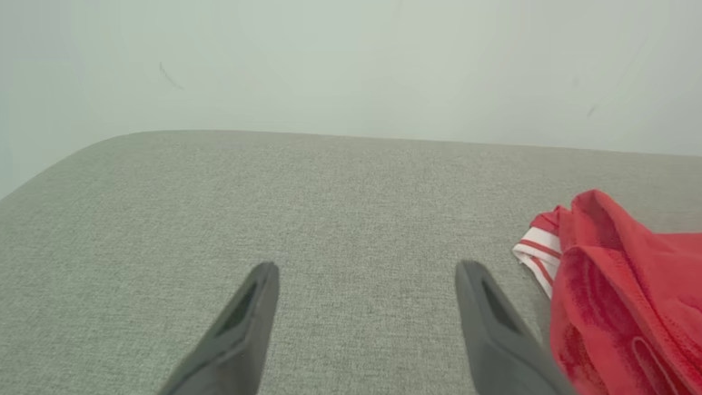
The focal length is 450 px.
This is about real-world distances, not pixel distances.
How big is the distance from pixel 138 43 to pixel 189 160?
310mm

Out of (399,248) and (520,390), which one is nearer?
(520,390)

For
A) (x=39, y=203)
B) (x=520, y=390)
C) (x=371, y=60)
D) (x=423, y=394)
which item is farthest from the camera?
(x=371, y=60)

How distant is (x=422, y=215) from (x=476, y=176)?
87 millimetres

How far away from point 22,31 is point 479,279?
76.4 cm

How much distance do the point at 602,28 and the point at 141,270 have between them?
593 mm

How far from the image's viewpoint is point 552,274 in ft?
0.791

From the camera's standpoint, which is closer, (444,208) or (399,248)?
(399,248)

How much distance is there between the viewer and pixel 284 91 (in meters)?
0.640

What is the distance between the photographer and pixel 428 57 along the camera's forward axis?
23.80 inches

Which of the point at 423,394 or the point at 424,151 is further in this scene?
the point at 424,151

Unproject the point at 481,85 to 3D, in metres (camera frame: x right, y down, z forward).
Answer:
(0.177, -0.148, 0.612)

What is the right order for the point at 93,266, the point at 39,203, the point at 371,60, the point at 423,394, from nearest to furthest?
the point at 423,394 → the point at 93,266 → the point at 39,203 → the point at 371,60

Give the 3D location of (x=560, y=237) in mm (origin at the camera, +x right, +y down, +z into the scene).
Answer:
(118, 22, 242)

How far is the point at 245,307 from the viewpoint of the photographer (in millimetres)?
89

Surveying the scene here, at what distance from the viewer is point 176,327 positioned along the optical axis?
223 millimetres

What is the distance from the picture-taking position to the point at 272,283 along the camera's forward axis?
9.9cm

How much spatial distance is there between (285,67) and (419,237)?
16.41 inches

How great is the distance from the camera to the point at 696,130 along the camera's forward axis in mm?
605

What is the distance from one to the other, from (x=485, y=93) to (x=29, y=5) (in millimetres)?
623

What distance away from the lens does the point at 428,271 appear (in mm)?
255

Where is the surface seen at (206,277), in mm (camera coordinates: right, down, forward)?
(-84, 47, 256)

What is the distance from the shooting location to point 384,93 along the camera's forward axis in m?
0.628
